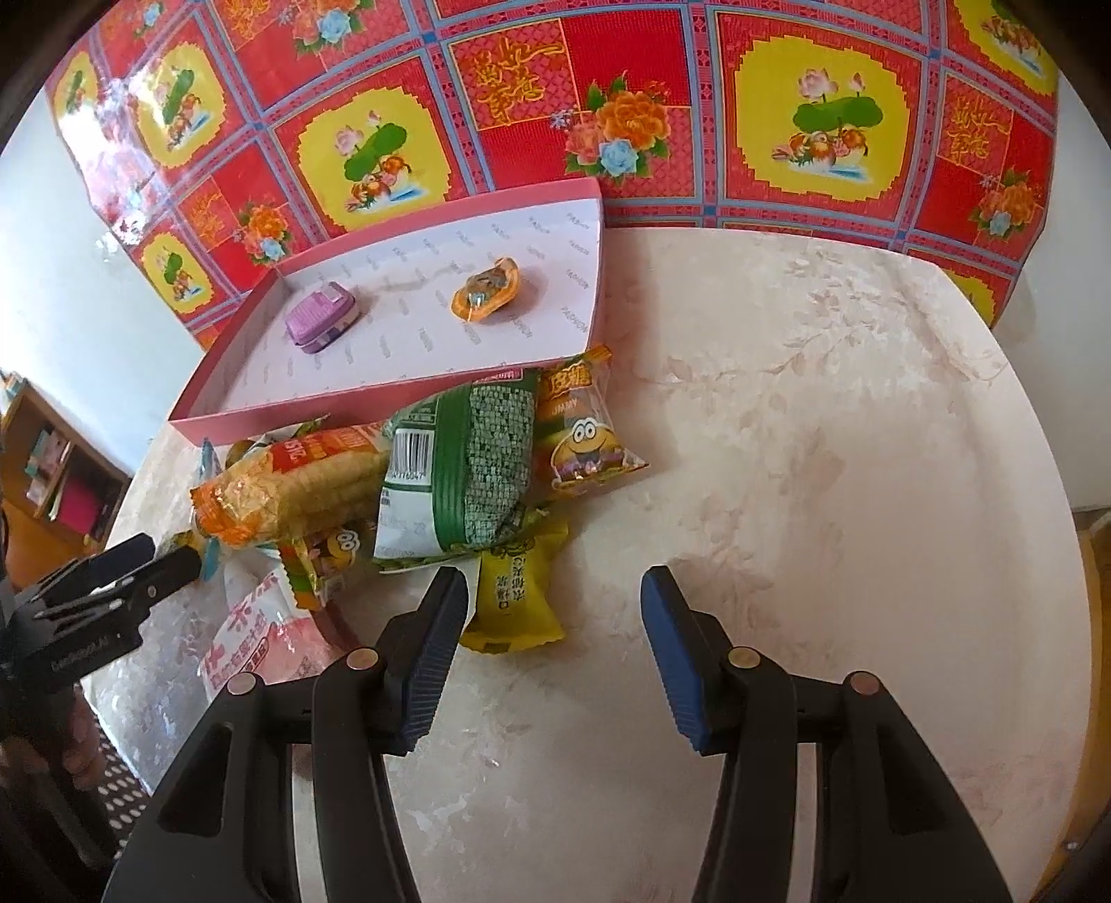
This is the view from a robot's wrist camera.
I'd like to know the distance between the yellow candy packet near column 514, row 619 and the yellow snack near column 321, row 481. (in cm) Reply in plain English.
Around 6.9 centimeters, point to point.
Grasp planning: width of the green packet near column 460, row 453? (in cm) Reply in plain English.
Something like 3.8 centimeters.
